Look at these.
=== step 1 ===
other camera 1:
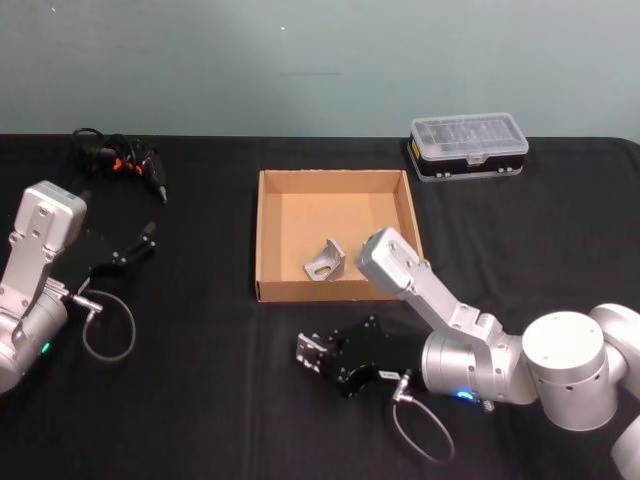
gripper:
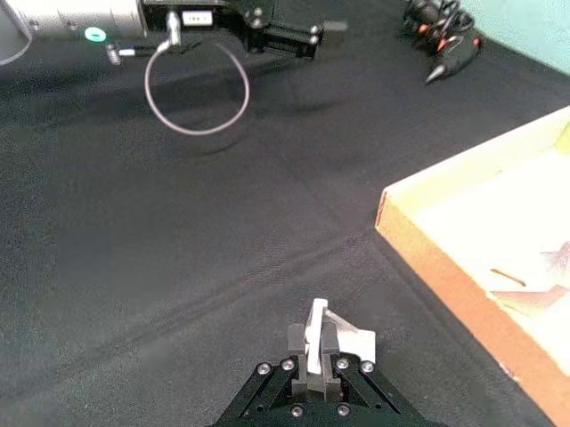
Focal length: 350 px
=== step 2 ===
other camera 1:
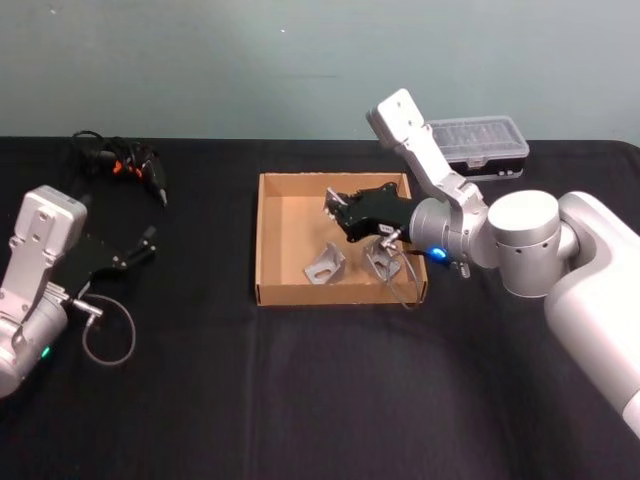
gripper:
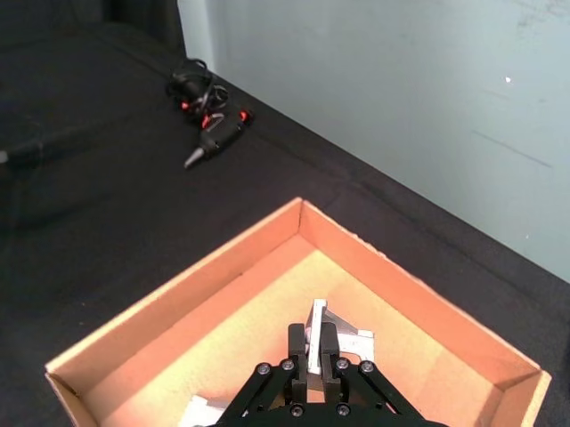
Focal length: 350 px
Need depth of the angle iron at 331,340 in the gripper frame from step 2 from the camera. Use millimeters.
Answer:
146
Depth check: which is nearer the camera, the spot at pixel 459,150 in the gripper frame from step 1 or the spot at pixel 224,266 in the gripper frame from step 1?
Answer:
spot at pixel 224,266 in the gripper frame from step 1
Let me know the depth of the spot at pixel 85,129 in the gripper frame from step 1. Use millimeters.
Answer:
339
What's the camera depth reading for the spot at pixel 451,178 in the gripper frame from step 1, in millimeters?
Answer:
256
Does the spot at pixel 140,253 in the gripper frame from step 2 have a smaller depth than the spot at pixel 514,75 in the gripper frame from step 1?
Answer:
Yes.
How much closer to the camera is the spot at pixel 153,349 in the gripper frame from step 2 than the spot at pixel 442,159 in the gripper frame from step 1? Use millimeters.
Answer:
76
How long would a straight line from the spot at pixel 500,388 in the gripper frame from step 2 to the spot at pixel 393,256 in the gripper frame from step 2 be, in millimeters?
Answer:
119
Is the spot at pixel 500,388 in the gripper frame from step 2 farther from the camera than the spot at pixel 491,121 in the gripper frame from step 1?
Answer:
No.
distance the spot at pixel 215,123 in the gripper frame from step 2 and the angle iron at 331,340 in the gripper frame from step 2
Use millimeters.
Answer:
299
